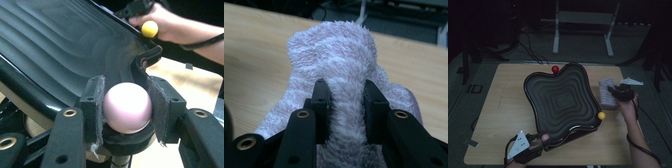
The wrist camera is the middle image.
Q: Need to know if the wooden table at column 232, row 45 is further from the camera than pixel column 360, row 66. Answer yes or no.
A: Yes.
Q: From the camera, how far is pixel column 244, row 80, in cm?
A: Pixel column 244, row 80 sits about 25.5 centimeters away.
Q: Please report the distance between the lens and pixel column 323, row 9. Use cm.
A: The camera is 172.5 centimeters from pixel column 323, row 9.
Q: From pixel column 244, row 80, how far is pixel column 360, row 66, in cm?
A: Close to 23.1 centimeters.
